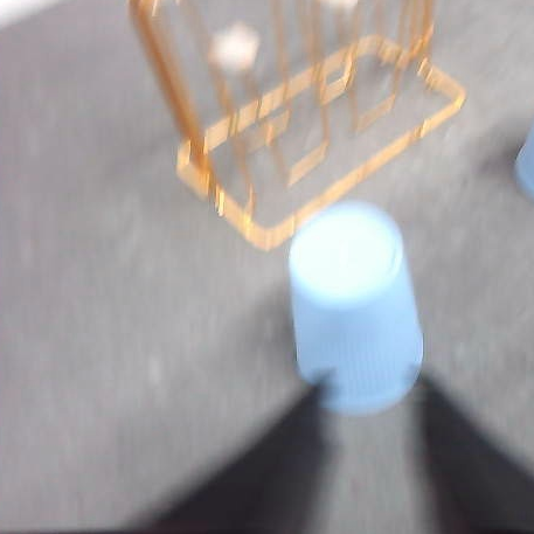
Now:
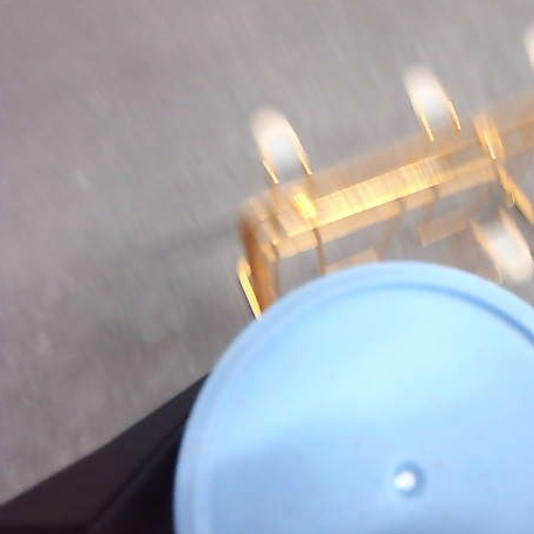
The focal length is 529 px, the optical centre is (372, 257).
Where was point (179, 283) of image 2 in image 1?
[129, 183]
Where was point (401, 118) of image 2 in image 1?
[281, 31]
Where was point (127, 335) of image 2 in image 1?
[95, 228]
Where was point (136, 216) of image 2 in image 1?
[81, 152]
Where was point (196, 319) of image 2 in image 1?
[150, 202]
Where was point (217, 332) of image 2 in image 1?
[170, 205]
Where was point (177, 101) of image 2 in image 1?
[95, 73]
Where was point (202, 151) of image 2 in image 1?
[124, 97]
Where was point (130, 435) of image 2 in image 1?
on the gripper
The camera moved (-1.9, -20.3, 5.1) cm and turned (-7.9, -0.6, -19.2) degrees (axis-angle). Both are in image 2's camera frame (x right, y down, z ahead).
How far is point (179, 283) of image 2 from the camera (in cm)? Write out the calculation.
In image 1: (129, 183)
Lens distortion: small
With the camera's turn undone = (129, 183) rotated by (7.9, 0.6, 19.2) degrees = (178, 30)
Parallax in y = 30 - 283 = -253 px
Pixels from centre = 30 - 257 = -227 px
Depth = (focal length * move down - pixels from centre * move ahead) / parallax = (529 * (-20.3) - (-227) * 5.1) / (-253) = (-10738.7 - (-1157.7)) / (-253) = -9581 / (-253) = 37.9 cm
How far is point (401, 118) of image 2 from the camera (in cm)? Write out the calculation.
In image 1: (281, 31)
Lens distortion: small
With the camera's turn undone = (281, 31) rotated by (7.9, 0.6, 19.2) degrees = (378, -78)
Parallax in y = -78 - 118 = -196 px
Pixels from centre = -78 - 257 = -335 px
Depth = (focal length * move down - pixels from centre * move ahead) / parallax = (529 * (-20.3) - (-335) * 5.1) / (-196) = (-10738.7 - (-1708.5)) / (-196) = -9030.2 / (-196) = 46.1 cm
